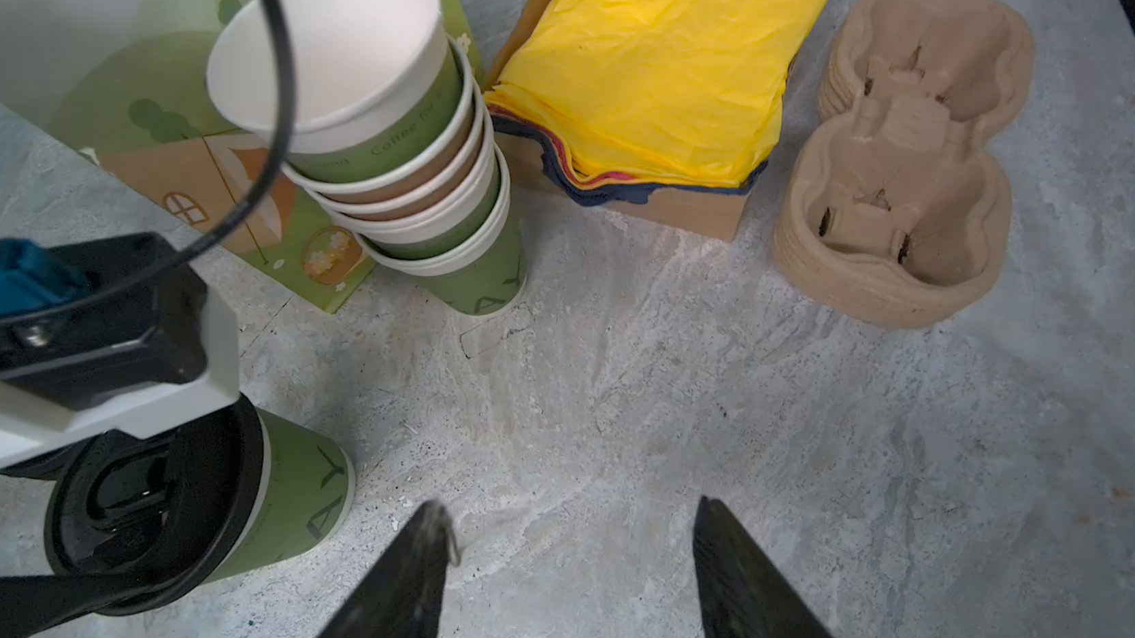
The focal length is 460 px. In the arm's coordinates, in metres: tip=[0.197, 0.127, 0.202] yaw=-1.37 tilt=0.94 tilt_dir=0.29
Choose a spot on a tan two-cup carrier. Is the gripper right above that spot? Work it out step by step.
Tan two-cup carrier: at (901, 158)
Going straight down, the gripper lands at: (607, 521)
Gap right in the image ≈ 0.186 m
Gap up in the image ≈ 0.182 m
Image right, in the arm's axes = (cos(yaw), sin(yaw)) = (cos(-1.37), sin(-1.37)) = (0.199, -0.980)
Image up, in the arm's axes = (-sin(yaw), cos(yaw)) = (0.980, 0.199)
Move = gap right × image right + gap up × image up = 0.186 × (0.199, -0.980) + 0.182 × (0.980, 0.199) = (0.215, -0.146) m
Target = tip + move = (0.197, 0.127) + (0.215, -0.146) = (0.412, -0.019) m
Length of the move = √(0.215² + (-0.146)²) = 0.260 m
Lined up (within 0.02 m)? 0.260 ≥ 0.02, so no
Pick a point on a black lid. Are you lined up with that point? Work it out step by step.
Black lid: at (214, 492)
Going straight down, the gripper lands at: (607, 521)
Gap right in the image ≈ -0.162 m
Gap up in the image ≈ 0.010 m
Image right, in the arm's axes = (cos(yaw), sin(yaw)) = (cos(-1.37), sin(-1.37)) = (0.199, -0.980)
Image up, in the arm's axes = (-sin(yaw), cos(yaw)) = (0.980, 0.199)
Move = gap right × image right + gap up × image up = -0.162 × (0.199, -0.980) + 0.010 × (0.980, 0.199) = (-0.022, 0.161) m
Target = tip + move = (0.197, 0.127) + (-0.022, 0.161) = (0.175, 0.288) m
Length of the move = √((-0.022)² + 0.161²) = 0.162 m
Lined up (within 0.02 m)? 0.162 ≥ 0.02, so no
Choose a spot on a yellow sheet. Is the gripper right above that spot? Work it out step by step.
Yellow sheet: at (660, 66)
Going straight down, the gripper lands at: (607, 521)
Gap right in the image ≈ 0.055 m
Gap up in the image ≈ 0.293 m
Image right, in the arm's axes = (cos(yaw), sin(yaw)) = (cos(-1.37), sin(-1.37)) = (0.199, -0.980)
Image up, in the arm's axes = (-sin(yaw), cos(yaw)) = (0.980, 0.199)
Move = gap right × image right + gap up × image up = 0.055 × (0.199, -0.980) + 0.293 × (0.980, 0.199) = (0.298, 0.004) m
Target = tip + move = (0.197, 0.127) + (0.298, 0.004) = (0.495, 0.131) m
Length of the move = √(0.298² + 0.004²) = 0.298 m
Lined up (within 0.02 m)? 0.298 ≥ 0.02, so no
